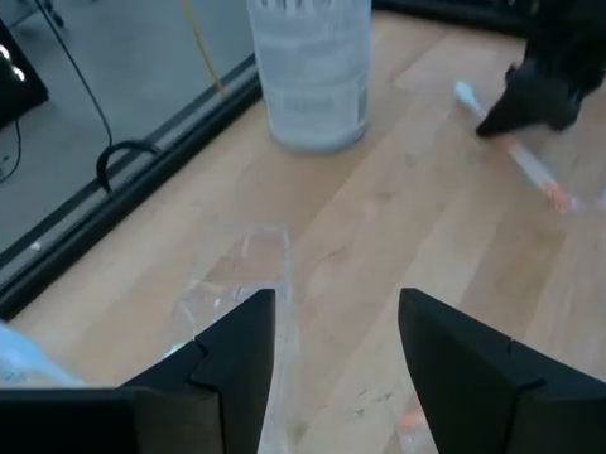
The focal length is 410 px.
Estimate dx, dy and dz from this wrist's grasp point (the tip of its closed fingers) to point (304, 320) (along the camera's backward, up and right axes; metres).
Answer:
(-0.202, -0.051, -0.007)

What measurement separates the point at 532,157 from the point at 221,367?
0.409 m

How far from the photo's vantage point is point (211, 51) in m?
2.259

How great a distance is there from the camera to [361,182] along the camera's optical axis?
394 millimetres

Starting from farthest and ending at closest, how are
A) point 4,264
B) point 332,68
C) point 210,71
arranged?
point 210,71, point 4,264, point 332,68

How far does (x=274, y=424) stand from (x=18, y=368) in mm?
163

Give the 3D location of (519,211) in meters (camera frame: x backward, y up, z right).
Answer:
(-0.354, 0.014, 0.187)

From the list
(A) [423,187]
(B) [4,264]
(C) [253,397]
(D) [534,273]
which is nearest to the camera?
(C) [253,397]

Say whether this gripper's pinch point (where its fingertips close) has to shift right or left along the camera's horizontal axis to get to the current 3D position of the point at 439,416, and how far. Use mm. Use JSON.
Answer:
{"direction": "right", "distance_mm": 19}

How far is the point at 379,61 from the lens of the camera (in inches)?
20.34

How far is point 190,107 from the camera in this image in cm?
194.7

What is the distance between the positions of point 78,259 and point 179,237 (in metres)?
0.095

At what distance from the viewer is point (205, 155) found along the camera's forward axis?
44.0 cm

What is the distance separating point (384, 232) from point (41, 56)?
283.8cm

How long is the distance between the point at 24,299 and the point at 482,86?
0.509 m

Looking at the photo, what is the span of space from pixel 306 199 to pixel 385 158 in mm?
93

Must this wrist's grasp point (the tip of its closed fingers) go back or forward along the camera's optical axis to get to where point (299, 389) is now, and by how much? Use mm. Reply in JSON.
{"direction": "forward", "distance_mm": 170}

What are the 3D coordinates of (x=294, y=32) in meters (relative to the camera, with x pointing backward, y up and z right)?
(-0.320, 0.153, -0.007)

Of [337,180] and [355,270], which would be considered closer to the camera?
[355,270]

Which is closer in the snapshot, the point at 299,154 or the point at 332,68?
the point at 332,68

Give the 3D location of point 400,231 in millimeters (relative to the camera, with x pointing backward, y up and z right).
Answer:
(-353, -4, 84)

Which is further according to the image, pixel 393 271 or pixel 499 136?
pixel 499 136

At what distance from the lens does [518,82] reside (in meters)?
0.305

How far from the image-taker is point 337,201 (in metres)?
0.382

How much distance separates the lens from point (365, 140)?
428 mm

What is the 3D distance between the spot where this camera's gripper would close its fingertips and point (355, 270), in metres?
0.228

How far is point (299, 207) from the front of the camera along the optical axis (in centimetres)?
38.1
